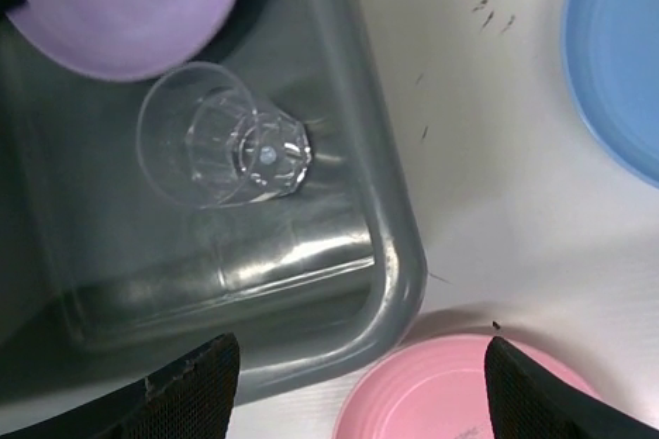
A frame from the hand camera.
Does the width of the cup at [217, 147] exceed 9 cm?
yes

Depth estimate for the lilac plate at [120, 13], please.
40.6 cm

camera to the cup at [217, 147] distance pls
41.3 cm

